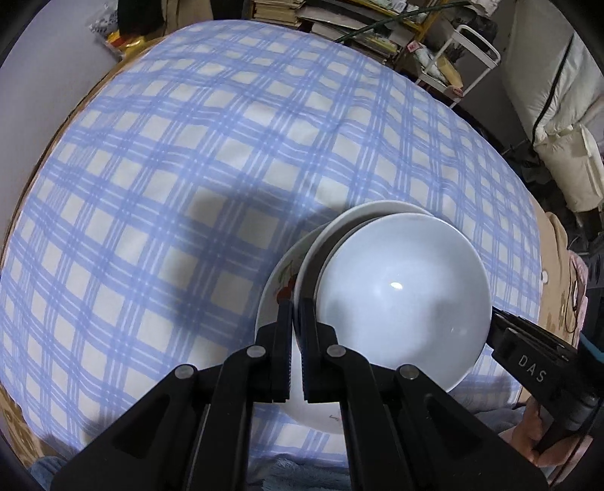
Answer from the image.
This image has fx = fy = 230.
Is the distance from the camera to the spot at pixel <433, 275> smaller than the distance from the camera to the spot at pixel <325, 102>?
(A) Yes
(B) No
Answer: A
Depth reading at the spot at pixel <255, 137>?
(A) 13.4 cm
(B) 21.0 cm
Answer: B
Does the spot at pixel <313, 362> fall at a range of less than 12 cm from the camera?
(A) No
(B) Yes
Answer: B
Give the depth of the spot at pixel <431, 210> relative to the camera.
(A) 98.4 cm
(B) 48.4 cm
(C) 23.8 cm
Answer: C
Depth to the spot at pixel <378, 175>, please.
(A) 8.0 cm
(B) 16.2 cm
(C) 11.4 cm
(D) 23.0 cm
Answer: D
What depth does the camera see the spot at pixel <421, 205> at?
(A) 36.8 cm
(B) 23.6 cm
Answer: B
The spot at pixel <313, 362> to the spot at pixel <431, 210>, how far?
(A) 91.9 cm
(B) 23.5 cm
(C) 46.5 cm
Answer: B
